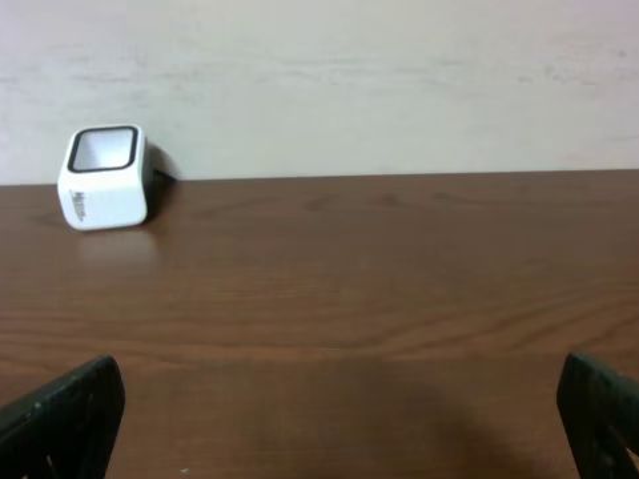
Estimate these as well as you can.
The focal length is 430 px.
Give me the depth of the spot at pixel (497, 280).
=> About 38.8 centimetres.
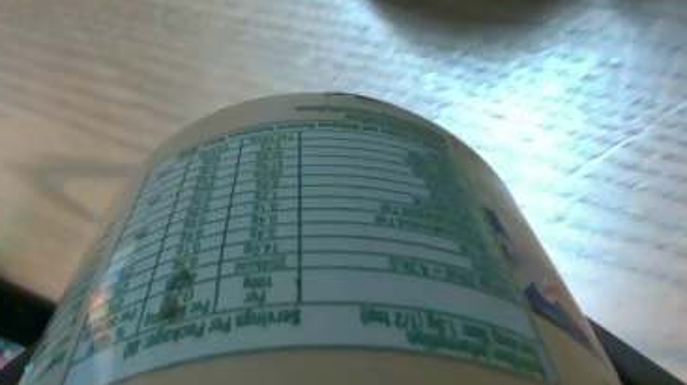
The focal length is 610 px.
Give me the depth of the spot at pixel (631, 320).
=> About 16.9 centimetres.
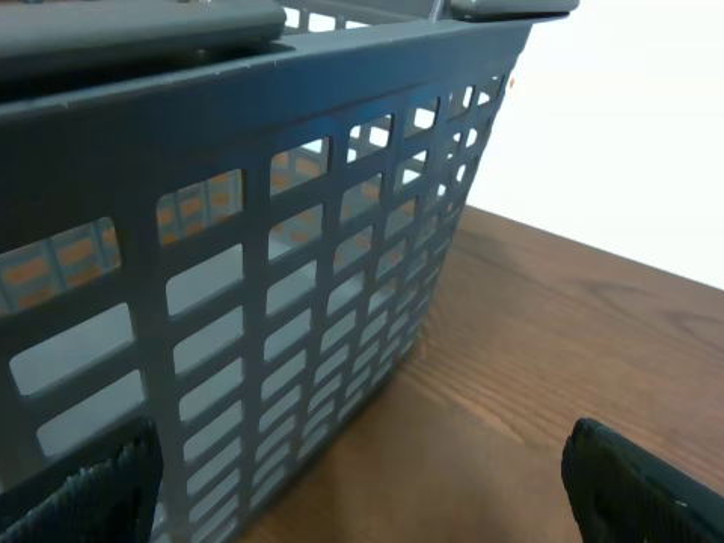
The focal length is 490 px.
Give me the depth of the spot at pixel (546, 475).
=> About 33.2 centimetres.
